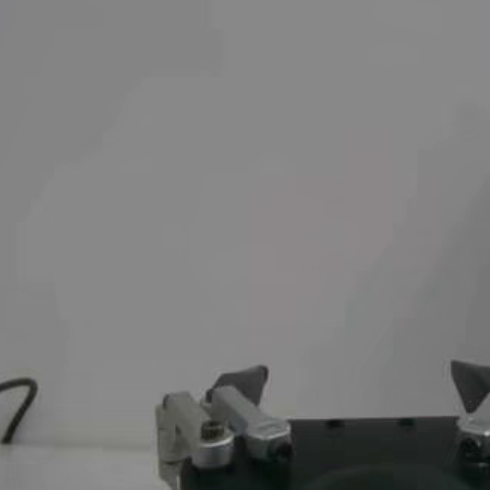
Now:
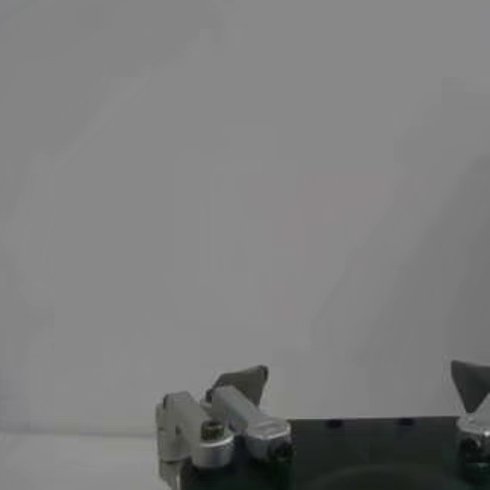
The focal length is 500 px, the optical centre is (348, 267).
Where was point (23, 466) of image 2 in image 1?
[62, 479]
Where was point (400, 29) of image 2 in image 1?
[415, 54]
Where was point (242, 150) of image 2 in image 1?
[265, 175]
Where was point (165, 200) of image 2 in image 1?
[192, 224]
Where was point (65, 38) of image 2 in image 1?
[99, 74]
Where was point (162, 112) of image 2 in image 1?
[189, 141]
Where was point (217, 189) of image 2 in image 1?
[241, 213]
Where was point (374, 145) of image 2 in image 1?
[391, 167]
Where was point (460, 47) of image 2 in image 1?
[475, 70]
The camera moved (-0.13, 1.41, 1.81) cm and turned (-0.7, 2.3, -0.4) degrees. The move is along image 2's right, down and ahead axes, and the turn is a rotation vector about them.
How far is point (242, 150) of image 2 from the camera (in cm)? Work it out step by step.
Match in image 1: (265, 175)
Lens distortion: small
With the camera's turn undone = (265, 175) rotated by (0.7, -2.3, 0.4) degrees = (245, 167)
Parallax in y = 167 - 150 = 17 px
Pixels from centre = 167 - 267 = -100 px
Depth = (focal length * move down - pixels from centre * move ahead) / parallax = (500 * 1.41 - (-100) * 1.81) / 17 = (705 - (-181)) / 17 = 886 / 17 = 52.1 cm
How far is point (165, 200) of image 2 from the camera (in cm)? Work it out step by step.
Match in image 1: (192, 224)
Lens distortion: small
With the camera's turn undone = (192, 224) rotated by (0.7, -2.3, 0.4) degrees = (170, 216)
Parallax in y = 216 - 200 = 16 px
Pixels from centre = 216 - 267 = -51 px
Depth = (focal length * move down - pixels from centre * move ahead) / parallax = (500 * 1.41 - (-51) * 1.81) / 16 = (705 - (-92.31)) / 16 = 797.31 / 16 = 49.8 cm
